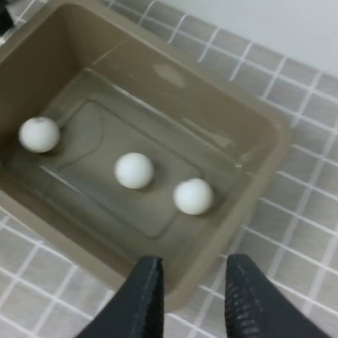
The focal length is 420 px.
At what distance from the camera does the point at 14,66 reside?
1.509 feet

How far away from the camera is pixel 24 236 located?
18.91 inches

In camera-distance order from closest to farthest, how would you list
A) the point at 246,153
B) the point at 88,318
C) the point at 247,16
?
the point at 88,318 < the point at 246,153 < the point at 247,16

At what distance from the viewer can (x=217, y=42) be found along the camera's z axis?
57.3 centimetres

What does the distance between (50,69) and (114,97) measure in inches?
3.21

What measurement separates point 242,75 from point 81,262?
322 millimetres

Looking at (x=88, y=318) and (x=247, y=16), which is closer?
(x=88, y=318)

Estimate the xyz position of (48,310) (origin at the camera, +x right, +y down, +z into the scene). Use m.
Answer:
(-0.126, 0.148, 0.450)

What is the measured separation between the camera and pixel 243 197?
39.5cm

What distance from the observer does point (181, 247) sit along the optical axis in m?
0.470

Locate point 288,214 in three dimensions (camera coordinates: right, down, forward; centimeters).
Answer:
(13.7, 5.2, 48.5)

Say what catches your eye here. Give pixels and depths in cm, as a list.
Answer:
- large rectangular olive-grey plastic box [172,80]: 47.0 cm

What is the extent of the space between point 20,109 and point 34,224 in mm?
169

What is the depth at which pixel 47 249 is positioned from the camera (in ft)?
1.555

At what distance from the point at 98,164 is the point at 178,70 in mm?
147

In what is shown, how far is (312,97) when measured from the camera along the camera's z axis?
0.542m

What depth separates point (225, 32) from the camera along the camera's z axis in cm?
57.9

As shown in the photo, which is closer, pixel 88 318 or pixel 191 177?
pixel 88 318
